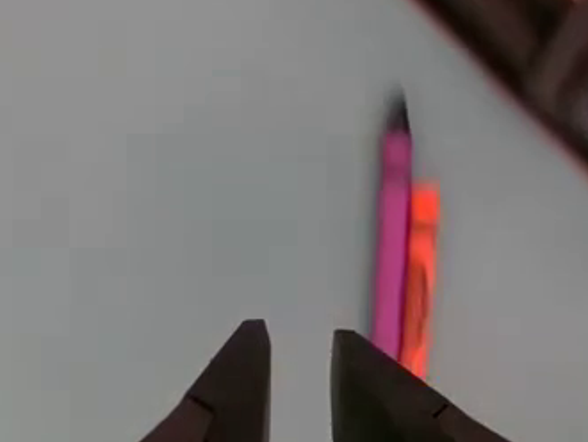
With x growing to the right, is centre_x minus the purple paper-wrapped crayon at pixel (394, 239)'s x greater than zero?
no
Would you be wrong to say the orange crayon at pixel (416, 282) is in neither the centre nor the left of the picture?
no
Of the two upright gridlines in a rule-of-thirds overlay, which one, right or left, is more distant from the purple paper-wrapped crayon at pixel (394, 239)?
left
